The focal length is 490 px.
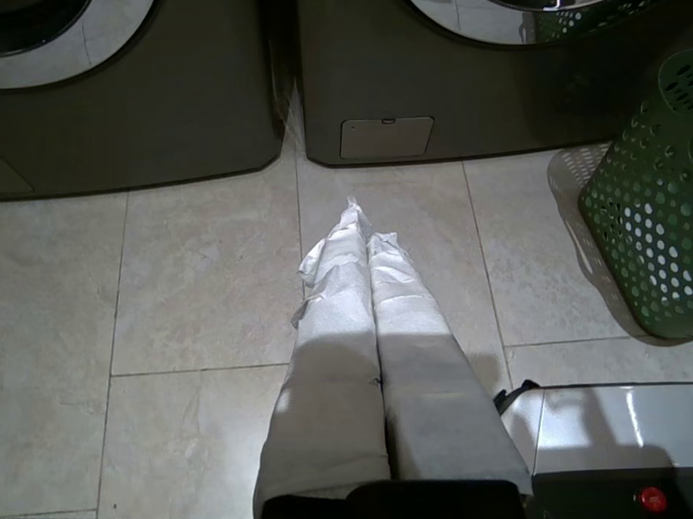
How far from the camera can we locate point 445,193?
0.99 meters

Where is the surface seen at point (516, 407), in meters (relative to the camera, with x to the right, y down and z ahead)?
(0.195, 0.172, 0.578)

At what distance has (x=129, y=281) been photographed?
0.90m

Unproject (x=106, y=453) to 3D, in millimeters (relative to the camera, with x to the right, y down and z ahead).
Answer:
(-393, 317, 776)

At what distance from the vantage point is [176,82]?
739mm

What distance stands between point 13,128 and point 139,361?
43.2cm

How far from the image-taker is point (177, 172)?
0.94 metres

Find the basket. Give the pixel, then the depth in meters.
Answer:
[689, 210], 0.691 meters

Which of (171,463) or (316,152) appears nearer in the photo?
(171,463)

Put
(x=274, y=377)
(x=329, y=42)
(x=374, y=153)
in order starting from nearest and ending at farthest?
(x=329, y=42) → (x=274, y=377) → (x=374, y=153)

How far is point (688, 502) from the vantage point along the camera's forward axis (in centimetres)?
54.7

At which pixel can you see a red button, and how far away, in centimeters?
(653, 500), 53.8 centimeters

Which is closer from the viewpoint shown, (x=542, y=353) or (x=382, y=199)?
(x=542, y=353)

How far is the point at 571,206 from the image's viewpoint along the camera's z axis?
3.258 feet

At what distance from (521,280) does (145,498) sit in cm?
74.2

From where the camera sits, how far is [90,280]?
35.21 inches

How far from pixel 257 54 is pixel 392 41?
206 millimetres

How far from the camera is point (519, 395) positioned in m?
0.58

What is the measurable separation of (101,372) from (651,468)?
2.656ft
